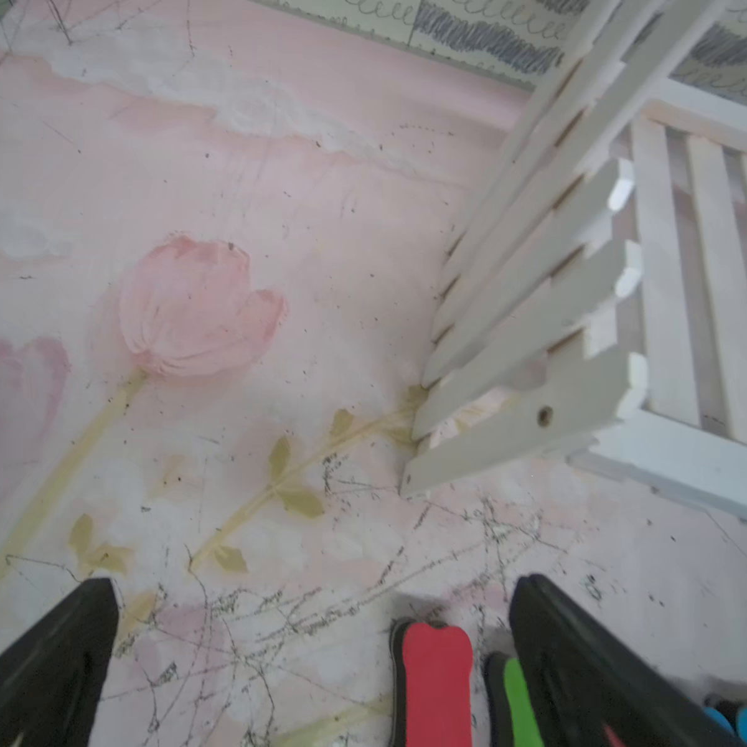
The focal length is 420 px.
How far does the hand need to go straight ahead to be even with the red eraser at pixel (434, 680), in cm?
5.7 centimeters.
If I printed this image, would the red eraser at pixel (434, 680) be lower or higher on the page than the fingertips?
Lower.
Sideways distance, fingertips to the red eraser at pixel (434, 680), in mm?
Right by 59 millimeters.
